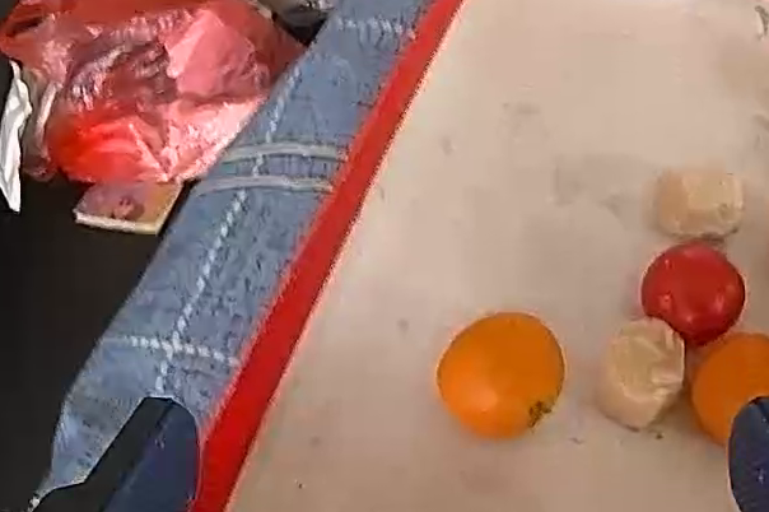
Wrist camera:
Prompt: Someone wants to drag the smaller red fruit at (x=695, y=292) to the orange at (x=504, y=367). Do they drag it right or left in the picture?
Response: Left.

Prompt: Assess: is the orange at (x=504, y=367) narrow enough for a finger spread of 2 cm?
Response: No.

